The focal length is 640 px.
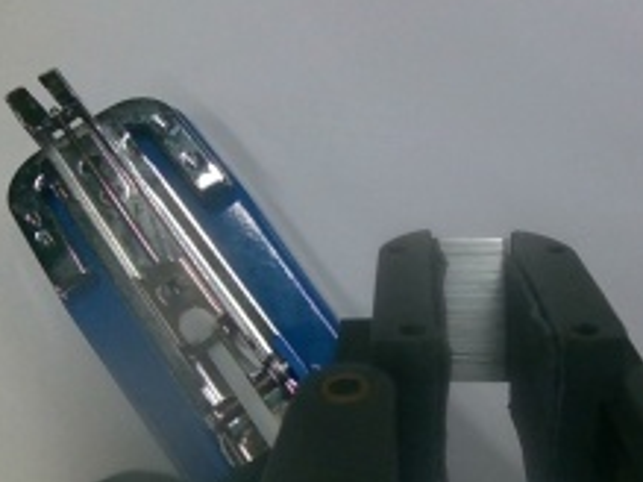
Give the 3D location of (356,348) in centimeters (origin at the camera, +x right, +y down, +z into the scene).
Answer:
(0.5, 1.4, 8.2)

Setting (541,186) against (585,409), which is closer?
(585,409)

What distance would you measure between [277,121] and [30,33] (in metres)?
0.106

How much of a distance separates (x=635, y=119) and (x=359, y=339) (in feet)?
0.454

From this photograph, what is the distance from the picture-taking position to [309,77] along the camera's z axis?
0.693 feet

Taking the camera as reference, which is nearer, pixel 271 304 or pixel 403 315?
pixel 403 315

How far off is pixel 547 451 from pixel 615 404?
0.43 inches

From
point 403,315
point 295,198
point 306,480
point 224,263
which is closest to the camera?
point 306,480

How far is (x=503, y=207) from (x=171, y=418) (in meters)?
0.102

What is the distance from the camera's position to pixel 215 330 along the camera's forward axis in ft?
0.467

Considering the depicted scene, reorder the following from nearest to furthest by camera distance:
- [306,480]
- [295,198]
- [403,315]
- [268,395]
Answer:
[306,480], [403,315], [268,395], [295,198]

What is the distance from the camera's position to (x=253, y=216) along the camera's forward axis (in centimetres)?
18.0

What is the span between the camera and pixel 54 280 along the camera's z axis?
17.8 centimetres

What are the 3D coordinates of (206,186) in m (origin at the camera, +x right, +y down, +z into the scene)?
(-0.031, -0.015, 0.181)

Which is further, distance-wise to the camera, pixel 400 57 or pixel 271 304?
pixel 400 57

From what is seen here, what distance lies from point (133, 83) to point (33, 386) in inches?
4.02

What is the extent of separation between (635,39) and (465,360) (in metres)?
0.149

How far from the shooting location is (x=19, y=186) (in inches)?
7.58

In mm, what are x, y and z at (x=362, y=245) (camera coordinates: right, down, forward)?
(12, 1, 180)

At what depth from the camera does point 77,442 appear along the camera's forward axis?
172 mm

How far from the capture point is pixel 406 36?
0.211 meters

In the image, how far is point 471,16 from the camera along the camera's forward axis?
0.685 feet

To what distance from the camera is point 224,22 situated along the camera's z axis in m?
0.230
